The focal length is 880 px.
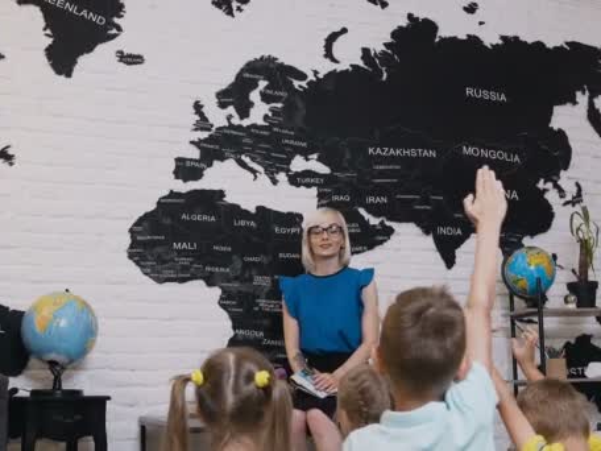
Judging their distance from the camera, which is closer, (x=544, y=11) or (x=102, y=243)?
(x=102, y=243)

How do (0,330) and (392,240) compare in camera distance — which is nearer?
(0,330)

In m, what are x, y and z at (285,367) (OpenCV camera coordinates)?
(-0.07, 0.68, 4.21)

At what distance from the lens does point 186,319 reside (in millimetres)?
4183

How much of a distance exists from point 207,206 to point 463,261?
4.78 feet

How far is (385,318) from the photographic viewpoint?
5.08 ft

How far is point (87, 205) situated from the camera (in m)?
4.08

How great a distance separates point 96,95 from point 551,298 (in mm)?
2697

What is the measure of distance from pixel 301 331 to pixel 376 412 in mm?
1378

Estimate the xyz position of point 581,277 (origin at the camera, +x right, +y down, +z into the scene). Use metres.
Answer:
(1.50, 0.28, 4.68)

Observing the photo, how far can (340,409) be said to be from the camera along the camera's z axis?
115 inches

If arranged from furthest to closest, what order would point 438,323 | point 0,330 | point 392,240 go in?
point 392,240 → point 0,330 → point 438,323

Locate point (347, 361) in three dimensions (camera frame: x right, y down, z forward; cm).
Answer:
(20, 59, 384)

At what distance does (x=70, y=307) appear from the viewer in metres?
3.60

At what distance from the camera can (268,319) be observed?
428cm

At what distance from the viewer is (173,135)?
4.28 m

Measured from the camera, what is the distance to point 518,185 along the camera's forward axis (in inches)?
196

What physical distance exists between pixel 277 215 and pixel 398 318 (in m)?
2.92

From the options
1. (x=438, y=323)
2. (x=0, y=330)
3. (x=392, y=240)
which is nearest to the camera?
(x=438, y=323)

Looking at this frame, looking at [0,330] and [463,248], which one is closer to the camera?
[0,330]

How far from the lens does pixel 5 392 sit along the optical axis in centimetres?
307

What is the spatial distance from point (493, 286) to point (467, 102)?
11.5 feet

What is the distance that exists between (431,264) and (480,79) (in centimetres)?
113
